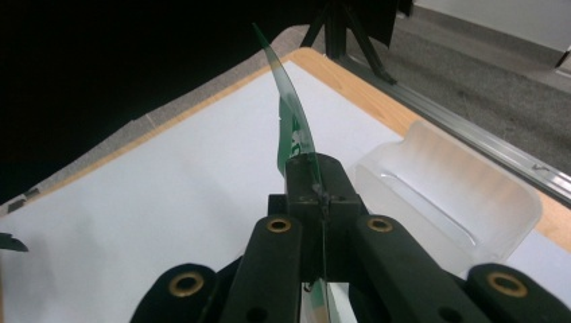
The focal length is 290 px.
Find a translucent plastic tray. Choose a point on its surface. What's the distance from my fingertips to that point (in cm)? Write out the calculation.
Where the fingertips would meet: pixel (308, 178), depth ≈ 11.2 cm
Translucent plastic tray: pixel (447, 193), depth ≈ 30.1 cm
Forward = object depth − fingertip depth = 30.1 − 11.2 = 18.9 cm
Right of the fingertips ≈ 15.9 cm
Down from the fingertips ≈ 2.7 cm
Total distance = √(forward² + right² + down²) = √(18.9² + 15.9² + 2.7²) = 24.8 cm
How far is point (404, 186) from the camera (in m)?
0.330
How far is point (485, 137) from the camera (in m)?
1.126
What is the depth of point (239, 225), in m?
0.345
